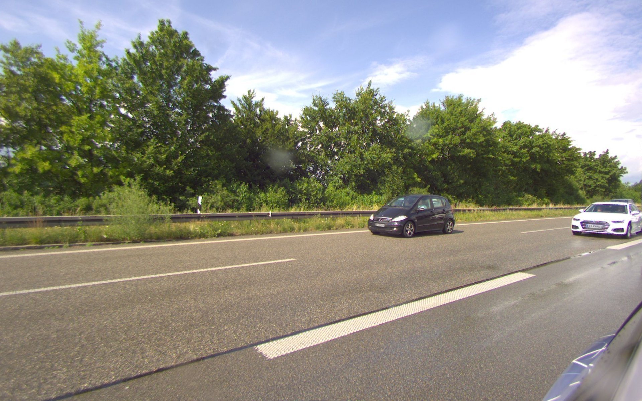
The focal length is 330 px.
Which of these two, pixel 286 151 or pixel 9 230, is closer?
pixel 9 230

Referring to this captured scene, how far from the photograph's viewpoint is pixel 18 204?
1158 cm

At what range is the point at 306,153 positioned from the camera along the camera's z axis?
2437 cm

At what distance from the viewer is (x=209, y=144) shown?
16436mm

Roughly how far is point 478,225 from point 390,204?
659cm

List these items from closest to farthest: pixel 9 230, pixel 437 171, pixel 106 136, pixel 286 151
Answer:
1. pixel 9 230
2. pixel 106 136
3. pixel 286 151
4. pixel 437 171

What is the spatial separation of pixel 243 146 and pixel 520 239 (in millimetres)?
14722

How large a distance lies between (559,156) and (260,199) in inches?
1404

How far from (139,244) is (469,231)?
12.1m

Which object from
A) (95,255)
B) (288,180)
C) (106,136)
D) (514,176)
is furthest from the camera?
(514,176)

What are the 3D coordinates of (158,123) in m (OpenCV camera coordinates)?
(-8.35, -3.69, 17.48)

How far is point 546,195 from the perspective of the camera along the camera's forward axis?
3676 cm

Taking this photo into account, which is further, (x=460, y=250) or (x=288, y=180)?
(x=288, y=180)

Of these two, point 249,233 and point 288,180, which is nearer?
point 249,233

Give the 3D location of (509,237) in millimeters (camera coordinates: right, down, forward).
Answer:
(6984, 1423, 12002)

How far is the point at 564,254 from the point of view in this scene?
877 centimetres

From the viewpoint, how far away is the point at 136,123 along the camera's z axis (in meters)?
14.3

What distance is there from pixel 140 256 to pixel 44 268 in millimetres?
1719

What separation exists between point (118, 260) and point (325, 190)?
42.5 ft

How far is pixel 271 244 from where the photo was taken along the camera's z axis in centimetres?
966

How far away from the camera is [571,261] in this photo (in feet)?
25.5

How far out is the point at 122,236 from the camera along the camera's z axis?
10343 mm

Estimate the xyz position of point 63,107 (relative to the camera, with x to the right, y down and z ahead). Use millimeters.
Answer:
(-12570, -4274, 16476)
